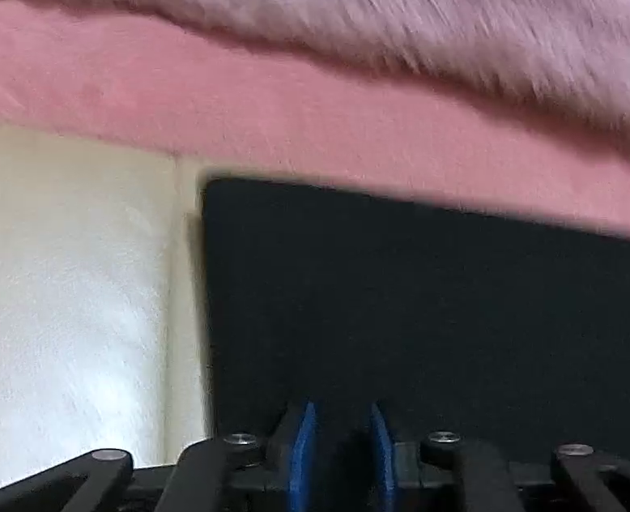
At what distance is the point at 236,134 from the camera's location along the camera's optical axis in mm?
269

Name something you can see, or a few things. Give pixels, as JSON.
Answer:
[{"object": "black pants", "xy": [538, 343]}]

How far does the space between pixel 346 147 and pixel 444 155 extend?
0.055 metres

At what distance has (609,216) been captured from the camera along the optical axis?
0.338 m

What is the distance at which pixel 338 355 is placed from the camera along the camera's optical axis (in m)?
0.189

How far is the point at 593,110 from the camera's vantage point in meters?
0.337

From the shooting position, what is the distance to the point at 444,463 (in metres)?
0.101

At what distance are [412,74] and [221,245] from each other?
0.544 ft

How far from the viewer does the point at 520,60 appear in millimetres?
308

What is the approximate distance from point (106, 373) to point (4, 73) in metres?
0.155

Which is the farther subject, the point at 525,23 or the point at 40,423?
the point at 525,23

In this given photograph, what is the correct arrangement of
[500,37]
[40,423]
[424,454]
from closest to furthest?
[424,454] → [40,423] → [500,37]

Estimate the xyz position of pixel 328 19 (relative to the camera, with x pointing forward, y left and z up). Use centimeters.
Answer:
(28.4, -0.6, 11.7)

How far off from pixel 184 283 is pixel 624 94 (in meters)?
0.288

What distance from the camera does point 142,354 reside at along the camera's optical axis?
186 mm

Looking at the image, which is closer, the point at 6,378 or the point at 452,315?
the point at 6,378

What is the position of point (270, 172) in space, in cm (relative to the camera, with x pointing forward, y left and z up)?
(26.7, 2.0, 3.7)

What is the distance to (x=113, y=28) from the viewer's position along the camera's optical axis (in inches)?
10.36
